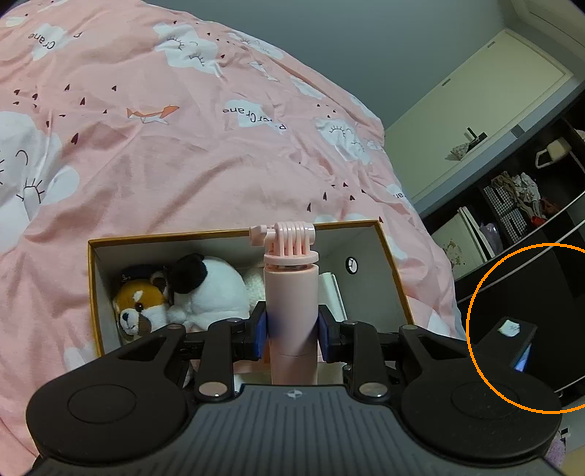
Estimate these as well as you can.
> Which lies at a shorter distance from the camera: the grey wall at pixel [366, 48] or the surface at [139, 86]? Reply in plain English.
Between the grey wall at pixel [366, 48] and the surface at [139, 86], the one closer to the camera is the surface at [139, 86].
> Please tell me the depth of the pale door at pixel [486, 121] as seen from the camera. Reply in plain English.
From the viewpoint of this photo, the pale door at pixel [486, 121] is 63.0 inches away.
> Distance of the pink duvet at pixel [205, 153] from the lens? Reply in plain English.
The distance from the camera to the pink duvet at pixel [205, 153] comes out to 13.3 inches.
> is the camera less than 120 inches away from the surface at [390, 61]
yes
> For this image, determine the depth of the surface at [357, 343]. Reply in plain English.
The surface at [357, 343] lies at roughly 3.5 inches from the camera.
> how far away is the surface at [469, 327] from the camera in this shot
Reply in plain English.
The scene depth at the surface at [469, 327] is 62.0 inches.
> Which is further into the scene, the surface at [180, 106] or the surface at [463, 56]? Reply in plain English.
In terms of distance to the camera, between the surface at [180, 106] and the surface at [463, 56] the larger belongs to the surface at [463, 56].
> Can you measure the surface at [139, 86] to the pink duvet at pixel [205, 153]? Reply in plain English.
In the real scene, the surface at [139, 86] and the pink duvet at pixel [205, 153] are separated by 9.3 inches, point to point.
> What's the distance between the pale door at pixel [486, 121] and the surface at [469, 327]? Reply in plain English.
The 3D distance between the pale door at pixel [486, 121] and the surface at [469, 327] comes to 62.3 inches.
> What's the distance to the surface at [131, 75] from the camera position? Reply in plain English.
Looking through the camera, the surface at [131, 75] is about 14.8 inches away.
